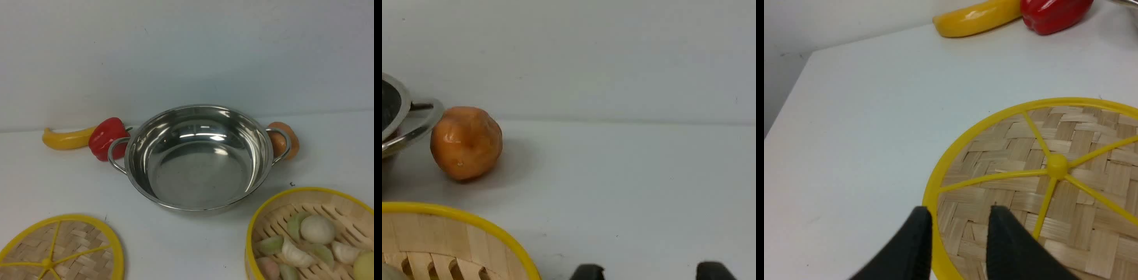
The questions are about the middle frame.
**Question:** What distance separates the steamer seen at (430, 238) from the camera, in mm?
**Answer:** Looks like 362 mm.

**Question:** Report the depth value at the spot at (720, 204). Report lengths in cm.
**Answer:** About 44.4 cm from the camera.

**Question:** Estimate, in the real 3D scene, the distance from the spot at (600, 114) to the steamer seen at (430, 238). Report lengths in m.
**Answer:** Best guess: 0.284 m.

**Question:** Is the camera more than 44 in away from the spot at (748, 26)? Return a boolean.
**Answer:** False

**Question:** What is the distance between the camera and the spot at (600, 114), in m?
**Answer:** Roughly 0.596 m.

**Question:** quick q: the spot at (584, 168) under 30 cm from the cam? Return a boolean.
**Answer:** False

